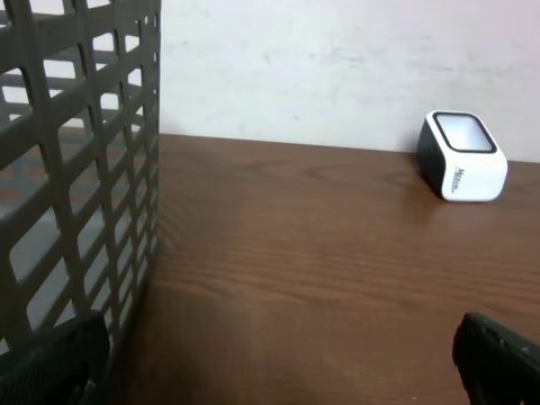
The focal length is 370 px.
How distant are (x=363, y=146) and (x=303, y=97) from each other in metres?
0.132

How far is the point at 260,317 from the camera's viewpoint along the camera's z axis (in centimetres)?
30.0

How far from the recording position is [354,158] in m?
0.575

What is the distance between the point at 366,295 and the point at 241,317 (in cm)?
11.5

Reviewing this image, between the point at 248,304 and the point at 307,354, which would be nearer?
the point at 307,354

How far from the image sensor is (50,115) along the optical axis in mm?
126

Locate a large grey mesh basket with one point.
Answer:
(41,169)

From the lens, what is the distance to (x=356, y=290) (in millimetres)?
333

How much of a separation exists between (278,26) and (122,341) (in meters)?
0.449

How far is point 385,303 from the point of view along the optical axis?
0.322 m

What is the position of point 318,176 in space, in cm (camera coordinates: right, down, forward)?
(6.9, -3.7, 51.5)

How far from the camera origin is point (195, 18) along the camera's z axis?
1.694 ft

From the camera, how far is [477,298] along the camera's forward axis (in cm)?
33.3

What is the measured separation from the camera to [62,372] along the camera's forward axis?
0.252ft

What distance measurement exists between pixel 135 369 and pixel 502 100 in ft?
2.019

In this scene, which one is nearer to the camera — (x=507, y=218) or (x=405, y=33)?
(x=507, y=218)

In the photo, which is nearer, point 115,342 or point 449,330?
point 115,342

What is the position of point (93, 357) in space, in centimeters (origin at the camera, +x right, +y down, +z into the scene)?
(-4.3, 3.8, 8.9)
